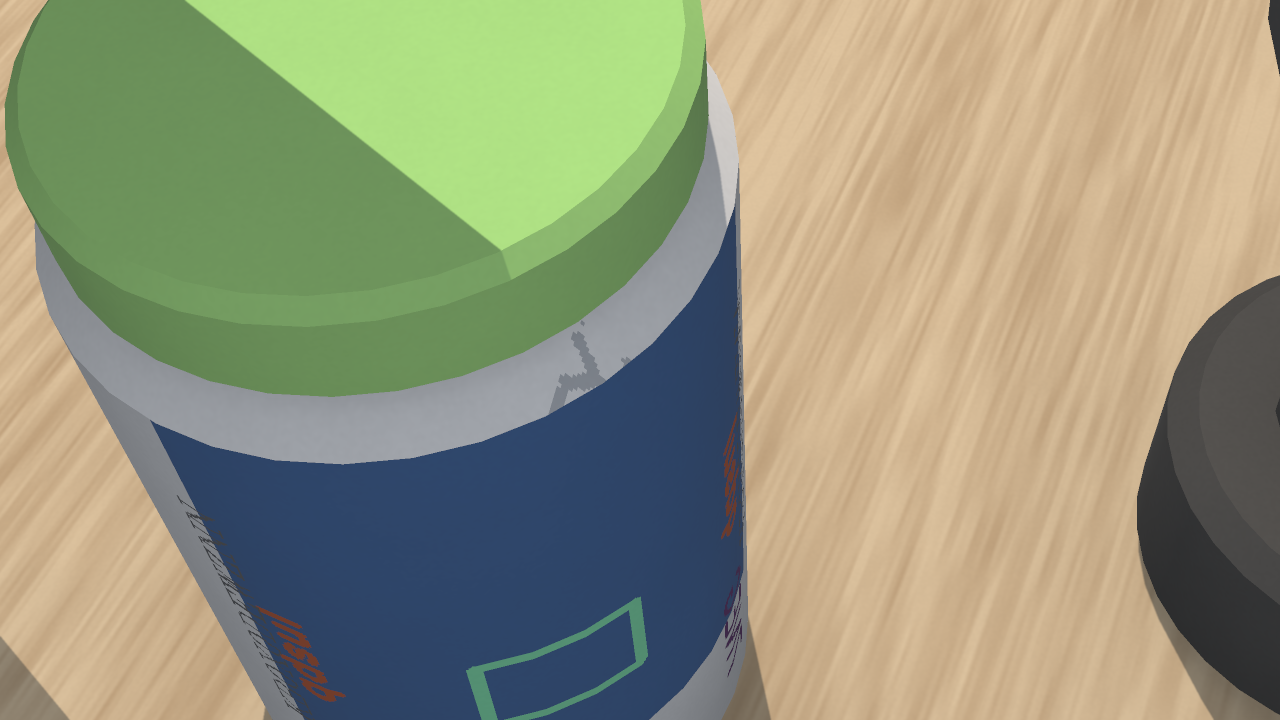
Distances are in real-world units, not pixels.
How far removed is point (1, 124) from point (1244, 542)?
10.39 inches

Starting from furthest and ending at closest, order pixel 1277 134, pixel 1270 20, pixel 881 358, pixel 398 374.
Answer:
pixel 1277 134, pixel 881 358, pixel 1270 20, pixel 398 374

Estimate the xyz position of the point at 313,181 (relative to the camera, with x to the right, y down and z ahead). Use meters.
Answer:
(-0.031, -0.017, 0.162)

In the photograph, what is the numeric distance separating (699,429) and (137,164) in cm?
6.9

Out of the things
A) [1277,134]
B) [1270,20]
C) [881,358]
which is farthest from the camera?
[1277,134]

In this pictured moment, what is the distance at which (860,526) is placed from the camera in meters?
0.288

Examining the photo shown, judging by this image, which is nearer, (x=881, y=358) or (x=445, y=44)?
(x=445, y=44)

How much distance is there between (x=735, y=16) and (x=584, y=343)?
0.212 metres

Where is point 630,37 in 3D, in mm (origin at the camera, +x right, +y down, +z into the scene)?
(-1, -33, 171)

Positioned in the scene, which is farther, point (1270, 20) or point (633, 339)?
point (1270, 20)

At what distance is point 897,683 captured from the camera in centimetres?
27.1

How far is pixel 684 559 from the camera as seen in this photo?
212 mm

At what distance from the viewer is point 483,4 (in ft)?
0.576

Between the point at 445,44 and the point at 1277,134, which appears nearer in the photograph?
the point at 445,44

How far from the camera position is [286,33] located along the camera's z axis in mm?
175

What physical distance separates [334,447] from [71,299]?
3.5 centimetres

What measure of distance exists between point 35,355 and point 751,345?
0.448 feet

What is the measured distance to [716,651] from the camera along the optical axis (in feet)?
0.797

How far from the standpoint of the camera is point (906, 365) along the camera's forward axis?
0.308 metres

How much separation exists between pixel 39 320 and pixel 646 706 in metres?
0.162

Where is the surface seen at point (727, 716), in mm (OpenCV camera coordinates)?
(14, 57, 269)

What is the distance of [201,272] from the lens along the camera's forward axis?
156 millimetres

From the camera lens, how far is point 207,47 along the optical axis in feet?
0.571
